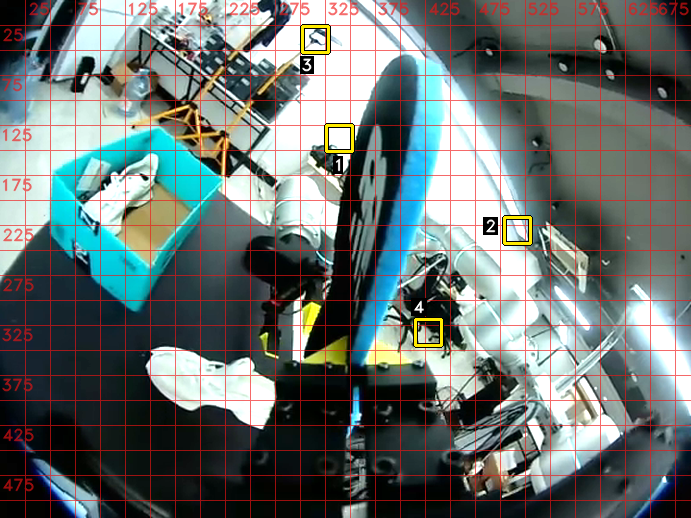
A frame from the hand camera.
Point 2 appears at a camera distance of 4.11 m.
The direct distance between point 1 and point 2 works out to 3.83 m.
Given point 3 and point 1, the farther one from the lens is point 1.
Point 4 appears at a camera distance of 4.11 m.
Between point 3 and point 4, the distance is 4.47 m.
